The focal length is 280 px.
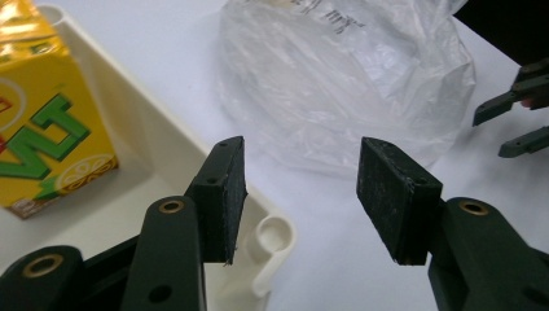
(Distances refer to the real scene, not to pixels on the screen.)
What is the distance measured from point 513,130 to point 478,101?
5.5 centimetres

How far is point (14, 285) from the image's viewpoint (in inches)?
2.02

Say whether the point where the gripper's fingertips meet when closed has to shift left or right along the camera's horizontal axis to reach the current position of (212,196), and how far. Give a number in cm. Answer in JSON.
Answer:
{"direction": "left", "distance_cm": 2.7}

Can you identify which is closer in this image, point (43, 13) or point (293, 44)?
point (43, 13)

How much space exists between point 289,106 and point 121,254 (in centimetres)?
18.6

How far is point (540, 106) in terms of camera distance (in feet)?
0.987

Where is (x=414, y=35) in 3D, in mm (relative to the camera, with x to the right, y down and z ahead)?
(187, -157, 367)

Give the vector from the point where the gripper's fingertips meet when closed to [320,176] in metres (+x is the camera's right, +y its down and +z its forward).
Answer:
(0.031, 0.013, 0.135)

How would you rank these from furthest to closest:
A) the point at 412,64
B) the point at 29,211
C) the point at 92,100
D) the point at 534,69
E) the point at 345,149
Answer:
the point at 412,64
the point at 534,69
the point at 345,149
the point at 29,211
the point at 92,100

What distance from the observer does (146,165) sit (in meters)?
0.210

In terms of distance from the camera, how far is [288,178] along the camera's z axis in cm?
23.8

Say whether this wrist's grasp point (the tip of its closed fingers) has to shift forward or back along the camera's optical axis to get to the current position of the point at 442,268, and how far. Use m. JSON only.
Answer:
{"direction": "back", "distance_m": 0.044}

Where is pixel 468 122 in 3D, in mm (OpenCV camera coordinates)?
(239, -40, 340)

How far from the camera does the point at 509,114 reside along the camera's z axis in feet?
1.214

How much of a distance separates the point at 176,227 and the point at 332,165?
18.0 cm

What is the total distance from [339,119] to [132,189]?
0.550 feet

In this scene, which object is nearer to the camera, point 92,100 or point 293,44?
point 92,100

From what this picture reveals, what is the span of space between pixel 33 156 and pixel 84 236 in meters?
0.064

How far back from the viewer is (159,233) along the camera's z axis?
0.062 m

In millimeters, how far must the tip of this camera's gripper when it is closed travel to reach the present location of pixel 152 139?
108

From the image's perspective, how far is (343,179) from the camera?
0.834 feet

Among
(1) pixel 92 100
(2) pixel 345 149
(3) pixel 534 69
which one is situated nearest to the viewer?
(1) pixel 92 100

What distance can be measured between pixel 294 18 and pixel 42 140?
0.196 m

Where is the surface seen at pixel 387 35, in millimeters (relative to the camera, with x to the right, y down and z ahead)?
(154, -160, 374)

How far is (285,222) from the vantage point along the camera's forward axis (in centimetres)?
13.6

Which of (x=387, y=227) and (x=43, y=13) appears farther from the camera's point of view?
(x=43, y=13)

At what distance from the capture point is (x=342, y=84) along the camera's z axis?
0.760 ft
